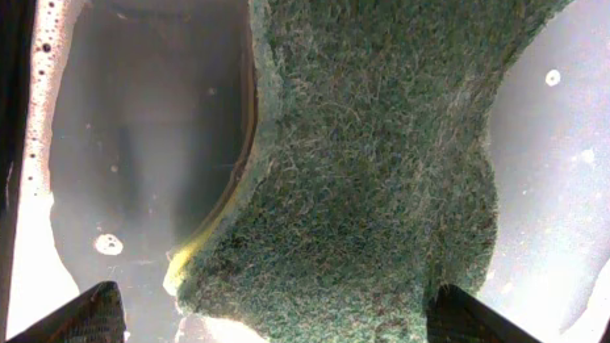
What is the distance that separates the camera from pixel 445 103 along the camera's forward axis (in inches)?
3.37

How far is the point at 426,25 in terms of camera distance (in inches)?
3.12

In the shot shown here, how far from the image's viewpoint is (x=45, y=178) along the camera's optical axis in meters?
0.10

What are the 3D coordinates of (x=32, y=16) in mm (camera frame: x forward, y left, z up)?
(90, 61, 35)

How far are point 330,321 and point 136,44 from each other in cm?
7.8

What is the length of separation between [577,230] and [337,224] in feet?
0.28

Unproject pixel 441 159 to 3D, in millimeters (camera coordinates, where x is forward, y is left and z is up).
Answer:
(90, -28, 3)

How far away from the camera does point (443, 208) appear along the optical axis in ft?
0.31

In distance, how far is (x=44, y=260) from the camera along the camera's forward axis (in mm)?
111

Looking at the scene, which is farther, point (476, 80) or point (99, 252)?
point (99, 252)

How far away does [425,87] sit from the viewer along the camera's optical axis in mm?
84

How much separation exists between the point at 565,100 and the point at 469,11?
5.6 centimetres

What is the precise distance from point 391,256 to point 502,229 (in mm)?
52

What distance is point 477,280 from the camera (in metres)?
0.10

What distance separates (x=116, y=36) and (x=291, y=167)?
5.3cm

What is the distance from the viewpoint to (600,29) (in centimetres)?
11.3

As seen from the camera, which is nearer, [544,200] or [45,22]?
[45,22]

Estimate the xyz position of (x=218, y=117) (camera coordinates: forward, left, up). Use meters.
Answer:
(0.106, 0.022, 0.014)

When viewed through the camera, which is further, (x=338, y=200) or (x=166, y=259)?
(x=166, y=259)

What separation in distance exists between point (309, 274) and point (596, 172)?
0.09 meters

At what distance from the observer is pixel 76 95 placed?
0.10 m
